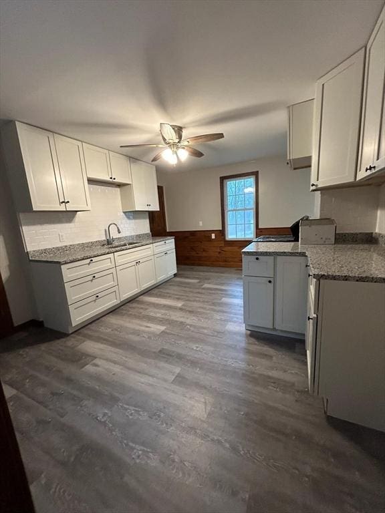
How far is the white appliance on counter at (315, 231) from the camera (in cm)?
213.1
